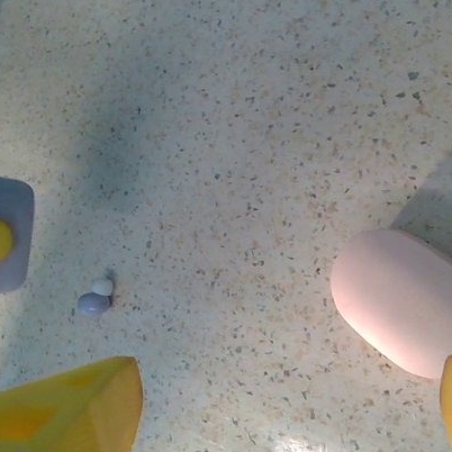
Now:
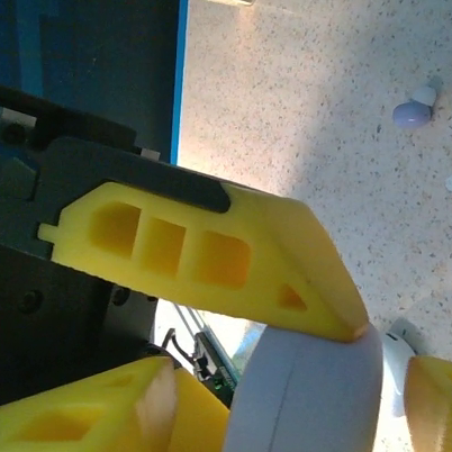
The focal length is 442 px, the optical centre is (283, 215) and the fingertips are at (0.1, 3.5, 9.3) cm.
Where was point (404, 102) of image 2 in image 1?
[87, 292]
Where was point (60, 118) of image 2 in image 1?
out of view
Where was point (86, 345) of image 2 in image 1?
out of view
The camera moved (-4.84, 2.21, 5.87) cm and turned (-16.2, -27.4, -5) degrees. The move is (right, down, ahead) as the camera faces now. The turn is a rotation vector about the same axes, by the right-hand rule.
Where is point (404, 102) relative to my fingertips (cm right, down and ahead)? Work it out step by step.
Same point in image 1: (87, 292)
Lens distortion: small
Corrected for the turn = (87, 292) rotated by (16.2, 27.4, 5) degrees = (311, 156)
Parallax in x = 311 - 404 = -93 px
Pixels from centre = 311 - 283 = 28 px
Depth = (focal length * move right - pixels from centre * move ahead) / parallax = (442 * (-4.84) - 28 * 5.87) / (-93) = (-2139.28 - 164.36) / (-93) = -2303.64 / (-93) = 24.8 cm
Right of the camera = (x - centre x) * depth / focal length = (404 - 283) * 24.8 / 442 = 6.8 cm
Down from the camera = (y - centre y) * depth / focal length = (102 - 215) * 24.8 / 442 = -6.3 cm
Offset = (right, down, depth) - fingertips = (6.8, -6.3, 24.8) - (0.1, 3.5, 9.3) = (6.7, -9.8, 15.5) cm
Is that point where the fingertips would close? no
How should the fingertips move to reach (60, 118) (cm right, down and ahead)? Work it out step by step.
Same point in image 1: out of view, so can't triangulate
Depth by eye ~ 11.4 cm
Right of the camera = (x - centre x) * depth / focal length = (60 - 283) * 11.4 / 442 = -5.8 cm
Down from the camera = (y - centre y) * depth / focal length = (118 - 215) * 11.4 / 442 = -2.5 cm
Offset = (right, down, depth) - fingertips = (-5.8, -2.5, 11.4) - (0.1, 3.5, 9.3) = (-5.9, -6.0, 2.1) cm
Is that point where the fingertips would close? no
